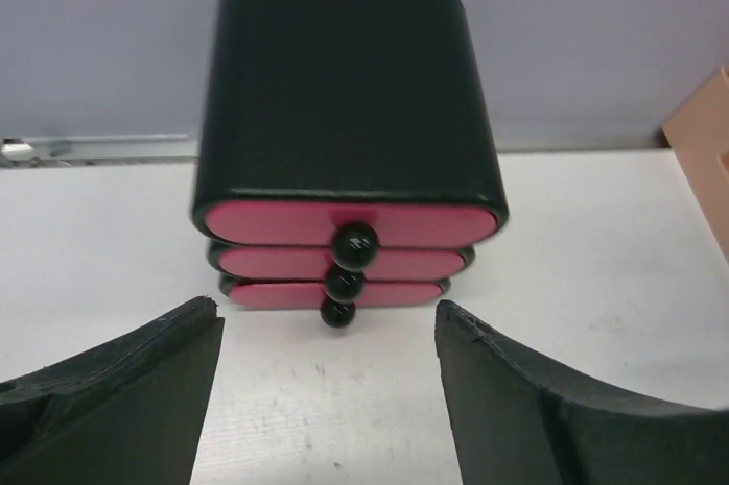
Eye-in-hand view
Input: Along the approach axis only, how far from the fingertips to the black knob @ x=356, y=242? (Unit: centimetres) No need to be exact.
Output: 9 cm
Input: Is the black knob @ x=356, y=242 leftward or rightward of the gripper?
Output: Right
